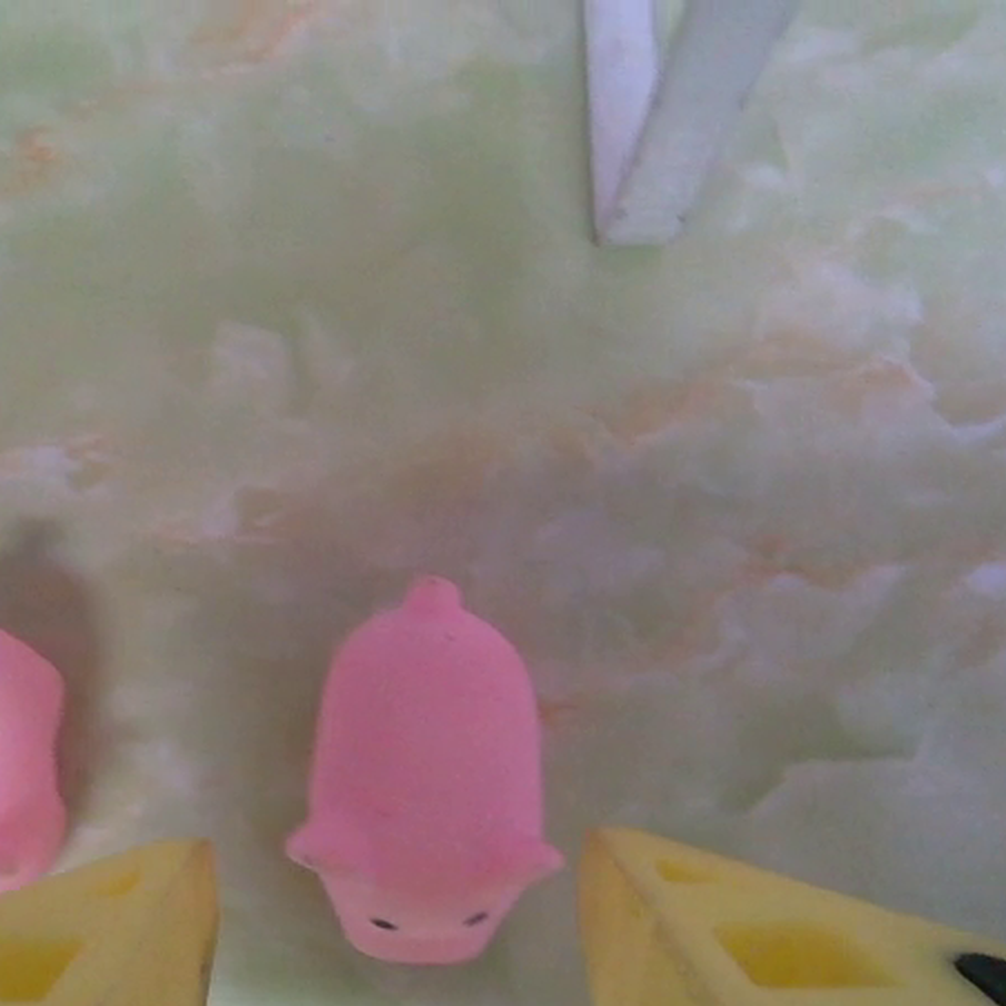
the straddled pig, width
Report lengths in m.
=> 0.037 meters
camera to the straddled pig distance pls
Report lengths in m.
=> 0.106 meters
